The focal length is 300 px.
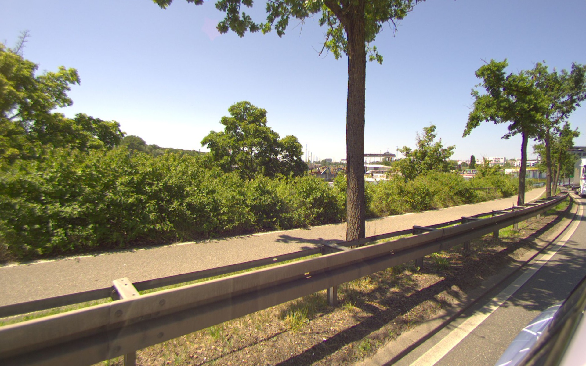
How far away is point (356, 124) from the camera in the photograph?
4.31 meters

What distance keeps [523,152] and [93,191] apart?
14992 millimetres

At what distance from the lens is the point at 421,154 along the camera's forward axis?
2167 centimetres

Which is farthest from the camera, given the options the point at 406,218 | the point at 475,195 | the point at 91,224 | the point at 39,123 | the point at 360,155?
the point at 475,195

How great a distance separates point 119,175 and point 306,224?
4378 millimetres

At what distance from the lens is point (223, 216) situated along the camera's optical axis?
249 inches

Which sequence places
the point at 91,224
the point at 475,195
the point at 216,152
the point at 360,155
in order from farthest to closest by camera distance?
the point at 475,195 > the point at 216,152 > the point at 91,224 > the point at 360,155

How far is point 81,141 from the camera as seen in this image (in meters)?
7.11

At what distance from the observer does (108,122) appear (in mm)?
7889

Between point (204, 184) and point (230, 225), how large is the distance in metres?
1.13

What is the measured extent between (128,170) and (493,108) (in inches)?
513

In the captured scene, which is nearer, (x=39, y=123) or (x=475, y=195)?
(x=39, y=123)

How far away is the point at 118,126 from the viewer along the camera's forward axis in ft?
25.7

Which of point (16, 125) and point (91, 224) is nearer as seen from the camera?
point (91, 224)

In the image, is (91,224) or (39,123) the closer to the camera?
(91,224)

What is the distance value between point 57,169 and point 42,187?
0.37 meters

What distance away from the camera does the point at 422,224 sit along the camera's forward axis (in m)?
8.93

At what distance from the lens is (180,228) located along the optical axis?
5.98 m

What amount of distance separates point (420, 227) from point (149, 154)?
728 centimetres

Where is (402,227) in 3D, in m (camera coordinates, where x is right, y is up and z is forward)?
(3.10, -1.27, 8.27)

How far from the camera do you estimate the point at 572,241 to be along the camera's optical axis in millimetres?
7538

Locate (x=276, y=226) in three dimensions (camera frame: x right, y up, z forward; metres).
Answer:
(-0.31, -1.08, 7.24)

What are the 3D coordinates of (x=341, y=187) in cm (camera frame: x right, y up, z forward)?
(161, -24, 937)
